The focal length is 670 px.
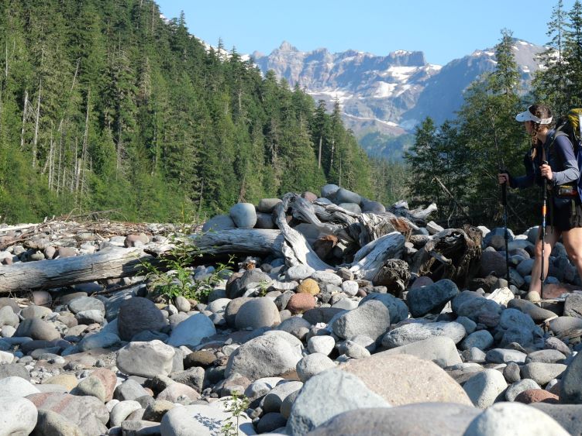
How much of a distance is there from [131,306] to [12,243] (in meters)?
6.16

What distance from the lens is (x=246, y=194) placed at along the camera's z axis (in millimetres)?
78409

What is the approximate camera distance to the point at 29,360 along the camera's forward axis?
6.36 meters

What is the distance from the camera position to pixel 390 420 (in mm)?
2124

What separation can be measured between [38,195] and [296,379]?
44.3 meters

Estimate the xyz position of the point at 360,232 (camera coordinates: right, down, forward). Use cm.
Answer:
(100, 21, 954)

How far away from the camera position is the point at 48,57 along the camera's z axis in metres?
56.8

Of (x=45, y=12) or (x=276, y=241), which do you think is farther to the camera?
(x=45, y=12)

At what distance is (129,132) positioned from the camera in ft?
226

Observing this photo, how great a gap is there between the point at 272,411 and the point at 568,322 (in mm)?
2840

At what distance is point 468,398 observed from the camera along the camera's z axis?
3.22 m

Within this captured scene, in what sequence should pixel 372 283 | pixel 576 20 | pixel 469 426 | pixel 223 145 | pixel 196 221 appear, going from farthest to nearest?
pixel 223 145
pixel 576 20
pixel 196 221
pixel 372 283
pixel 469 426

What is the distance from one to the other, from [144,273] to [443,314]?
472 centimetres

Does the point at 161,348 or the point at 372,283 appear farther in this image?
the point at 372,283

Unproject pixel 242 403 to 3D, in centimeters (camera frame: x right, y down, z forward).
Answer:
(-26, 101, 369)

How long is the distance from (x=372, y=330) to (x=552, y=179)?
214 cm

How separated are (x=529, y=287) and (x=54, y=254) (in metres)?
8.10

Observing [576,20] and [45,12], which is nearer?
[576,20]

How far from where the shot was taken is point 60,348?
6828 millimetres

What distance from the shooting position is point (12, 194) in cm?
4230

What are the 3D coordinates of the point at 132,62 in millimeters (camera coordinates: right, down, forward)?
(-17473, -17252, 75327)

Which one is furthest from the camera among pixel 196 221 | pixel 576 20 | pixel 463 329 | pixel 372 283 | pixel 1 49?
pixel 1 49

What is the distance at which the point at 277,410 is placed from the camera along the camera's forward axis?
385 centimetres
